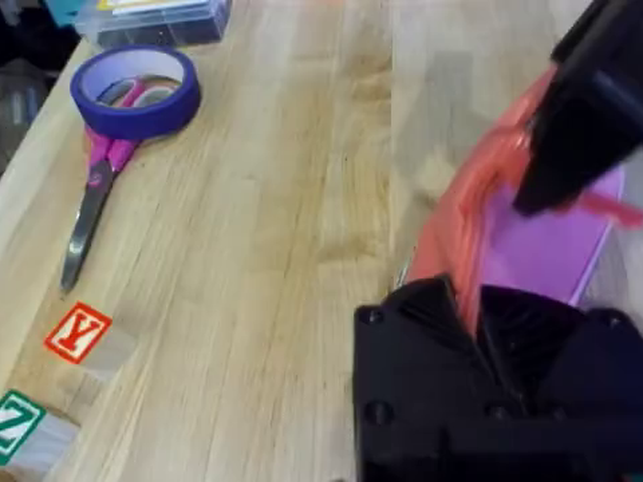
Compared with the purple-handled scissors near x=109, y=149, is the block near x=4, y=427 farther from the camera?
no

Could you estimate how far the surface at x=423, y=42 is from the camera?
42.2cm

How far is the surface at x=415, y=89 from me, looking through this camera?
38.9cm

